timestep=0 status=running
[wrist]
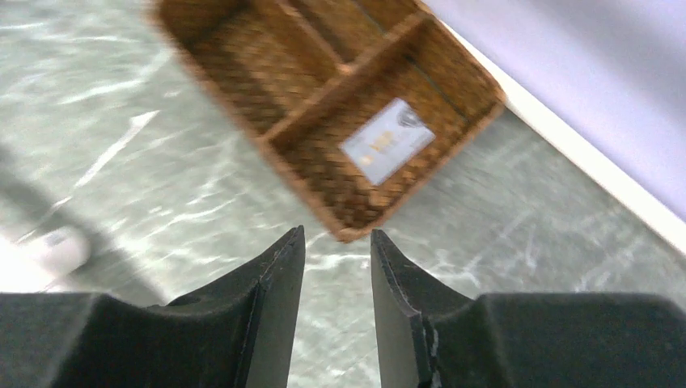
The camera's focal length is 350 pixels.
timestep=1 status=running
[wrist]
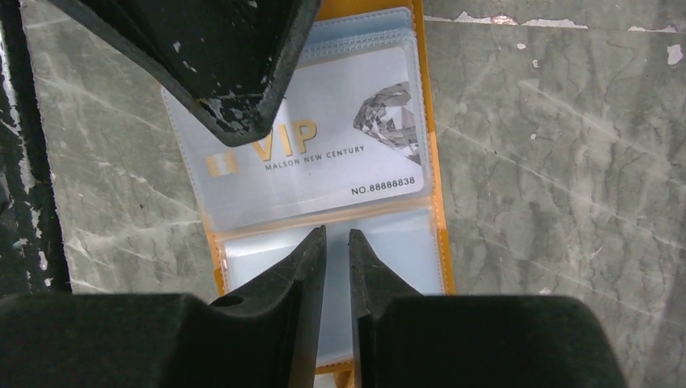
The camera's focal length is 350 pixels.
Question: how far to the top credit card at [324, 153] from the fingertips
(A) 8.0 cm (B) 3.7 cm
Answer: (B)

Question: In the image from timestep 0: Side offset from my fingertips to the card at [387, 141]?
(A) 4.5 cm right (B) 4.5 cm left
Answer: (A)

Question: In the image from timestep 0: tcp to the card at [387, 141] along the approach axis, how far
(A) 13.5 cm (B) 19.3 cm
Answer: (B)

